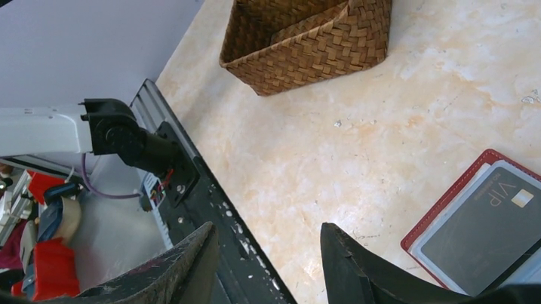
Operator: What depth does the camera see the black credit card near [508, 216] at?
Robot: It's roughly 8.8 inches from the lens.
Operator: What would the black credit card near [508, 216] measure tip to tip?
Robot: close to 3.4 inches
